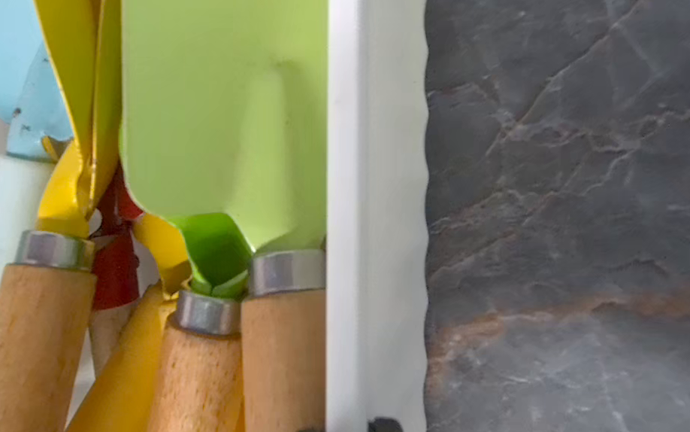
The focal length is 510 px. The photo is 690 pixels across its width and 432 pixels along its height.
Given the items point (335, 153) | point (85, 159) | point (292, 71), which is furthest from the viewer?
point (85, 159)

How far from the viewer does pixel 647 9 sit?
0.396 ft

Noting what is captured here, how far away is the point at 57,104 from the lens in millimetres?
150

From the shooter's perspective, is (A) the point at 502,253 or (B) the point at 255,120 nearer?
(B) the point at 255,120

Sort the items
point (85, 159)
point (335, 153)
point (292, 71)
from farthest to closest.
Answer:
point (85, 159), point (292, 71), point (335, 153)

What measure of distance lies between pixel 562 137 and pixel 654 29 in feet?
0.102

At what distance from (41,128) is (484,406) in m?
0.152

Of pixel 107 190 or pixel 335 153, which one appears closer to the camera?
pixel 335 153

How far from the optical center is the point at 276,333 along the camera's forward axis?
105 mm

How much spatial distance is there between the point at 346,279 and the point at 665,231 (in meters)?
0.087

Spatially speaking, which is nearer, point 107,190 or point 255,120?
point 255,120

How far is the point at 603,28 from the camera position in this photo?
0.126 metres

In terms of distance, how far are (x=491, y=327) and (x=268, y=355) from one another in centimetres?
6.8

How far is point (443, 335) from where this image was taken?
0.149m

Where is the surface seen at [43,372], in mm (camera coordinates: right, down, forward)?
(-74, 35, 126)

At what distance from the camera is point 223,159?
11.3cm

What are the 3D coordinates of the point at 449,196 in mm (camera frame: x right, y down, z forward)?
(30, -6, 147)

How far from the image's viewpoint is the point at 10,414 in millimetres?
123

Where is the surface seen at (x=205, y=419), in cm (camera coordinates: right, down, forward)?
(-3.1, 4.2, 11.5)

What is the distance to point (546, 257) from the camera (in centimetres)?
13.5

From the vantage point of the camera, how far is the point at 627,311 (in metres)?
0.127

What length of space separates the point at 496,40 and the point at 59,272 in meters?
0.129

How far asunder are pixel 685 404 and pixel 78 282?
151mm
